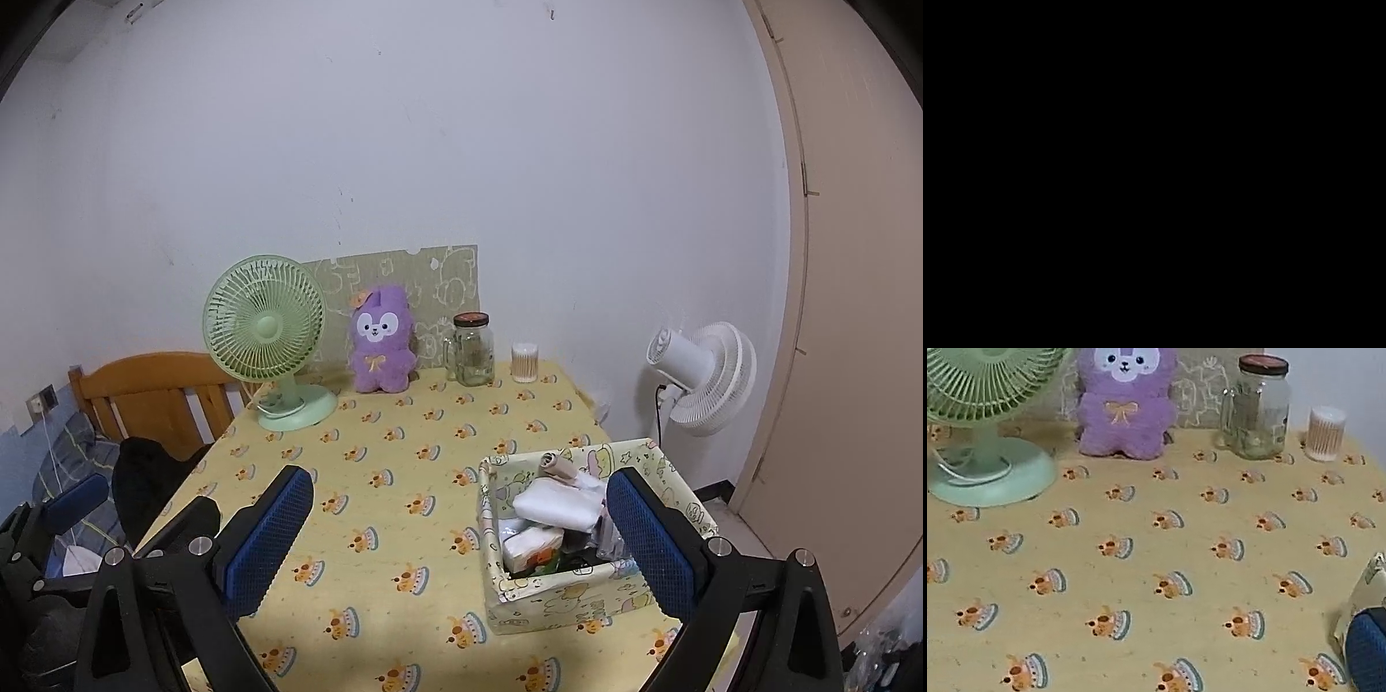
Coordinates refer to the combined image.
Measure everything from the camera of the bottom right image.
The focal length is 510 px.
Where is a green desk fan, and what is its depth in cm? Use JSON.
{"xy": [978, 351], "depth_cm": 47.6}
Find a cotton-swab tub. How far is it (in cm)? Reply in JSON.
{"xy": [1327, 431], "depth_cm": 71.9}
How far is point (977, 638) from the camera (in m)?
0.40
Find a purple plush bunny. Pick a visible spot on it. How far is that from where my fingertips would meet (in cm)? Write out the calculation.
Where the fingertips would meet: pixel (1130, 591), depth ≈ 13.1 cm
Purple plush bunny: pixel (1126, 382), depth ≈ 69.4 cm
Forward = object depth - fingertip depth = 69.4 - 13.1 = 56.3 cm
Right of the fingertips ≈ -0.7 cm
Down from the fingertips ≈ -13.8 cm
Total distance = √(forward² + right² + down²) = √(56.3² + (-0.7)² + (-13.8)²) = 58.0 cm
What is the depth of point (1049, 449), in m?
0.74
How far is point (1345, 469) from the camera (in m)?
0.71
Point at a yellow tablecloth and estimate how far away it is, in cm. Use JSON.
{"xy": [1126, 584], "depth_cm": 47.2}
